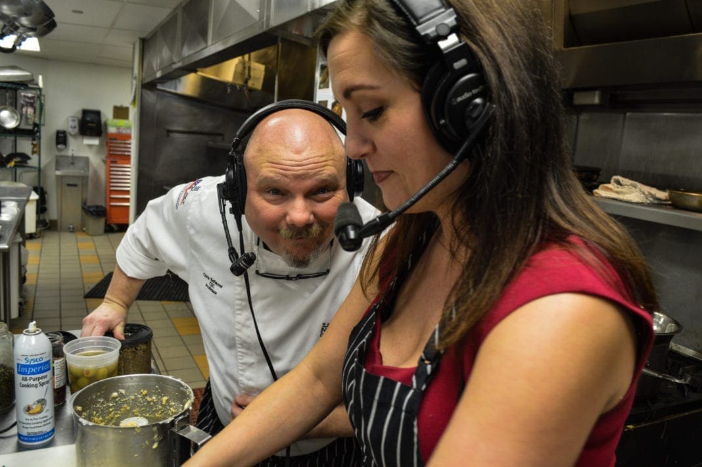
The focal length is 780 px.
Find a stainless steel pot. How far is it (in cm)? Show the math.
Pixel: (134, 422)
Opposite edges: (73, 423), (208, 435)
Size in pixels = √((208 − 73)² + (435 − 423)²) = 136 px
Actual size ≈ 21.1 cm
Distance from the camera = focal length × actual size / size in pixels = 780 × 21.1 / 136 = 121.0 cm
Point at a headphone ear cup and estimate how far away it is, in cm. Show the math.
Pixel: (452, 104)
Opposite edges: (443, 62), (452, 153)
Size in pixels = √((452 − 443)² + (153 − 62)²) = 91 px
Actual size ≈ 11.2 cm
Distance from the camera = focal length × actual size / size in pixels = 780 × 11.2 / 91 = 96.0 cm
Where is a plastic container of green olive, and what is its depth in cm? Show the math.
Pixel: (91, 360)
Opposite edges: (68, 377), (119, 341)
Size in pixels = √((119 − 68)² + (377 − 341)²) = 62 px
Actual size ≈ 11.7 cm
Distance from the camera = focal length × actual size / size in pixels = 780 × 11.7 / 62 = 147.2 cm
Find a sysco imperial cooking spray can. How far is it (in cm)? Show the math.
Pixel: (33, 387)
Opposite edges: (31, 322), (36, 444)
Size in pixels = √((36 − 31)² + (444 − 322)²) = 122 px
Actual size ≈ 20.8 cm
Distance from the camera = focal length × actual size / size in pixels = 780 × 20.8 / 122 = 133.0 cm
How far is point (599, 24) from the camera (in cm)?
216.4
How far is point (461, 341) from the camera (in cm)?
96.8
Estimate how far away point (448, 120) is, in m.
0.964
